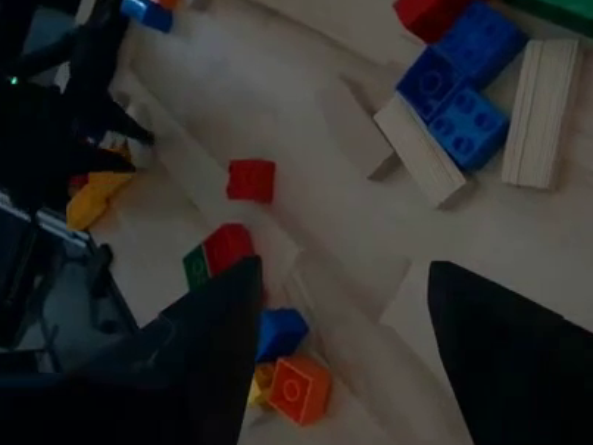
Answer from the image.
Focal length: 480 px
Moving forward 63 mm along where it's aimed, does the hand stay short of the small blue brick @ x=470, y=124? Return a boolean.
True
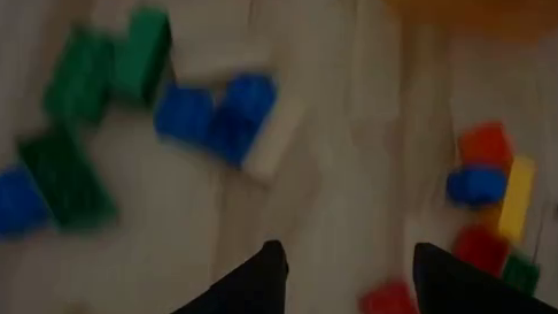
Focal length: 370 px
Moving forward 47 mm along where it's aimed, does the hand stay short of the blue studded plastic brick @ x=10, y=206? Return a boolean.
True
